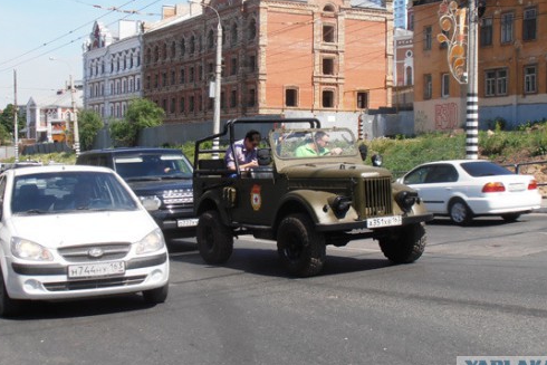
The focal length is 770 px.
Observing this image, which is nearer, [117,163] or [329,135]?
[329,135]

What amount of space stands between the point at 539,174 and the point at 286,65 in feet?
120

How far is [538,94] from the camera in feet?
135

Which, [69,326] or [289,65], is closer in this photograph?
[69,326]

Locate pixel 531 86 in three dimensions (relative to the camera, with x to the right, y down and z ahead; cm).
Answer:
(1424, -529, 4187)

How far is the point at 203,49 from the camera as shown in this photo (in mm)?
69773

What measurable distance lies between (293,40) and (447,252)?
1992 inches

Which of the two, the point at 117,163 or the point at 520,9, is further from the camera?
the point at 520,9

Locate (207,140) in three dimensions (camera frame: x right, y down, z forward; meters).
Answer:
(-1.08, -0.69, 12.53)

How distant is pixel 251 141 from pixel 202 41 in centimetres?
5996

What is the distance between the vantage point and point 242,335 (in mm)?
7143

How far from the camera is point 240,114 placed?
63468mm

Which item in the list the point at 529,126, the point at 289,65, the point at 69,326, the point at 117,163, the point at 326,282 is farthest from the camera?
the point at 289,65

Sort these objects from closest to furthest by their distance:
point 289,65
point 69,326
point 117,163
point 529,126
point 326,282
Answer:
1. point 69,326
2. point 326,282
3. point 117,163
4. point 529,126
5. point 289,65

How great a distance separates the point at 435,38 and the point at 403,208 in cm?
3943

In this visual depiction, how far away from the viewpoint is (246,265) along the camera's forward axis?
11.9 m

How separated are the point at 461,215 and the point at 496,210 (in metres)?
0.89

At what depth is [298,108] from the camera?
201 feet

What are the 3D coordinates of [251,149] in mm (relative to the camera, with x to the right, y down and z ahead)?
(-333, -514, 11757)

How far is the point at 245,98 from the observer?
2480 inches

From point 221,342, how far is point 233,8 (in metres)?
58.7

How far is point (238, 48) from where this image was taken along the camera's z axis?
63.4 m

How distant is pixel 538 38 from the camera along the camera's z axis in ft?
136
